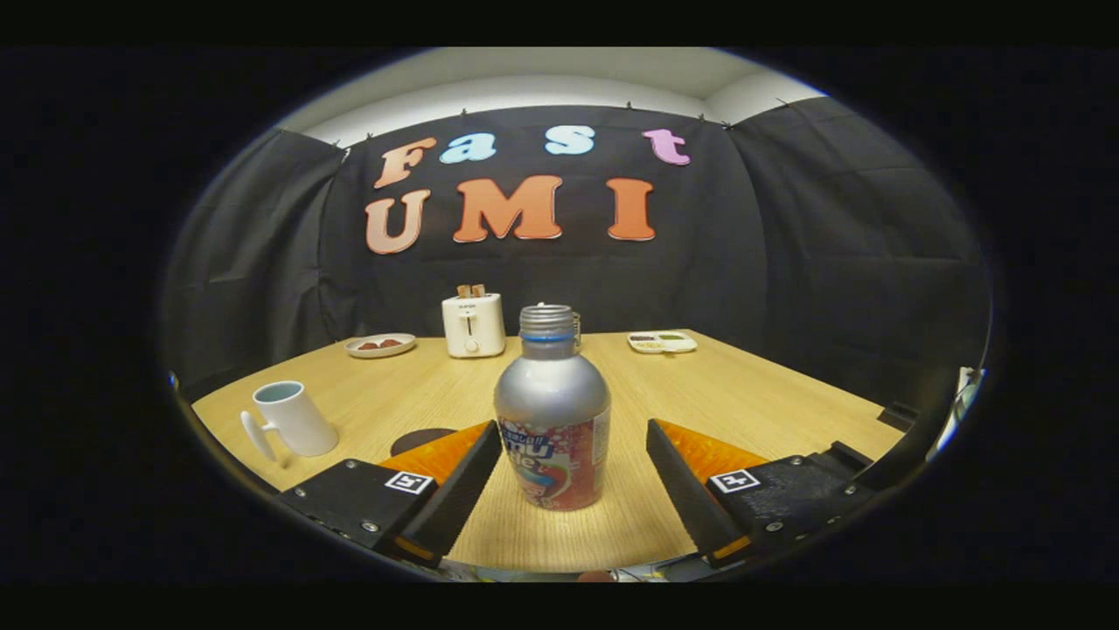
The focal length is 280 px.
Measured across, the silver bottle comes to 0.068 metres.
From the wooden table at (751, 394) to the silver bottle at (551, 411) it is 0.359 metres.
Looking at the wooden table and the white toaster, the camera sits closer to the wooden table.
